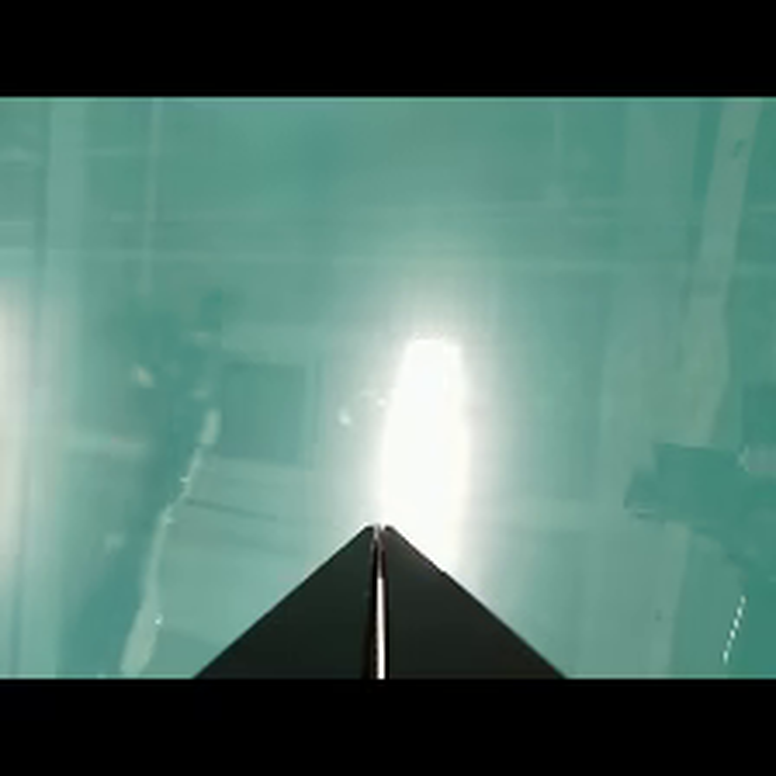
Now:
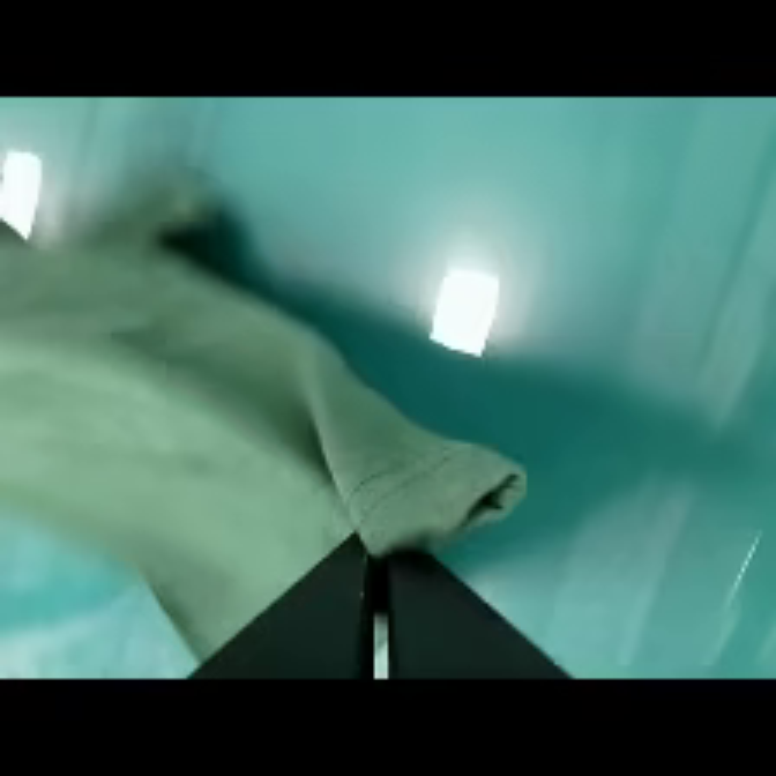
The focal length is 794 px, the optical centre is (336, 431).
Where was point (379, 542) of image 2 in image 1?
moved
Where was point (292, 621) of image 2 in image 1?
on the gripper
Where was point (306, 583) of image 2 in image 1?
on the gripper
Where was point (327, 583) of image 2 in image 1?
on the gripper
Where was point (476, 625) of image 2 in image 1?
on the gripper
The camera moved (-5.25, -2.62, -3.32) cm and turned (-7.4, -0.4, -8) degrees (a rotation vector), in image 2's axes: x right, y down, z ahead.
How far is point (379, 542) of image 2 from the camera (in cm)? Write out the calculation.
Same point in image 1: it moved, so can't triangulate
Depth by eye ≈ 13.9 cm
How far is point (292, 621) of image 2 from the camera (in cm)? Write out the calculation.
Same point in image 1: it moves with the camera, so can't triangulate
Depth by eye ≈ 12.0 cm
